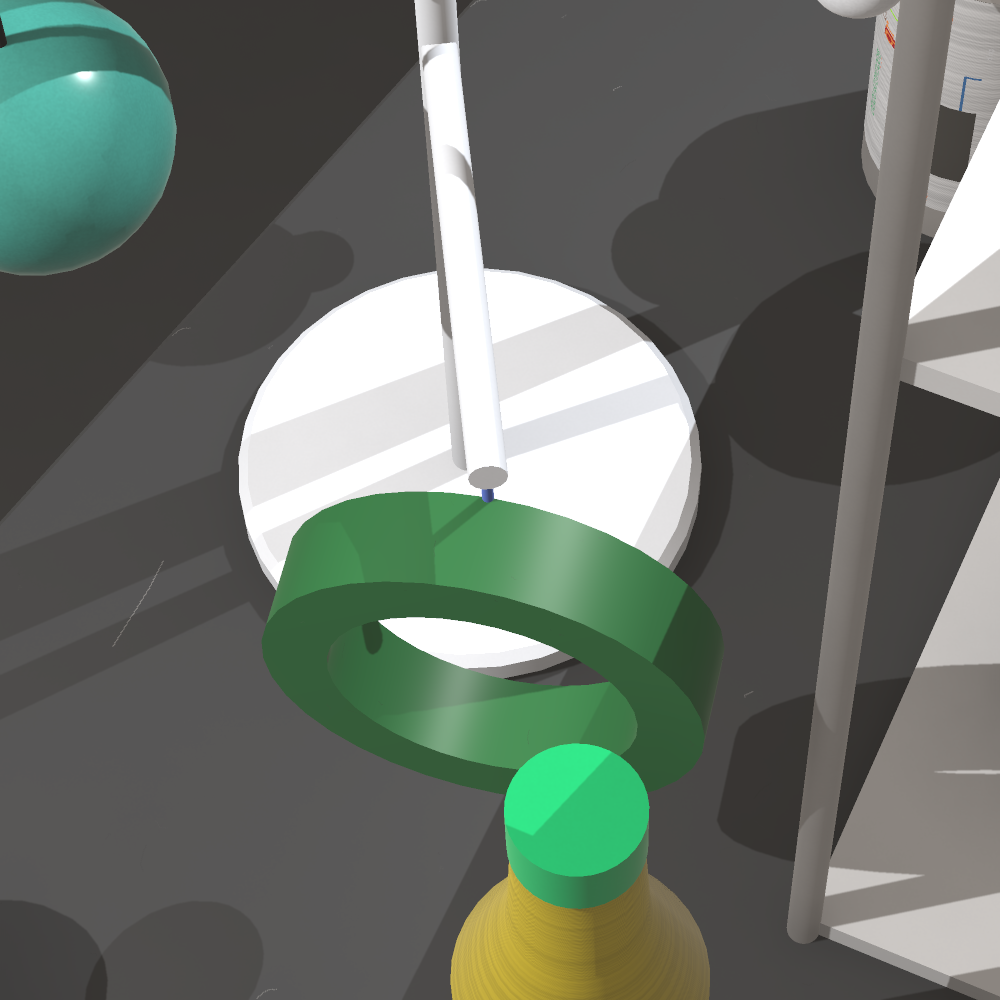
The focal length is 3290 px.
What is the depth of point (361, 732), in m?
0.816
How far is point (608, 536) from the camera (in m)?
0.749
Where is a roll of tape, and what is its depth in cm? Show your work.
Pixel: (502, 588)
Opposite edges: (279, 582), (711, 709)
Size in pixels = sqrt((711 - 279)^2 + (709 - 582)^2) = 450 px
True size ≈ 10.5 cm
Depth = focal length * true size / size in pixels = 3290 * 10.5 / 450 = 76.8 cm
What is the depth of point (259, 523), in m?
0.963
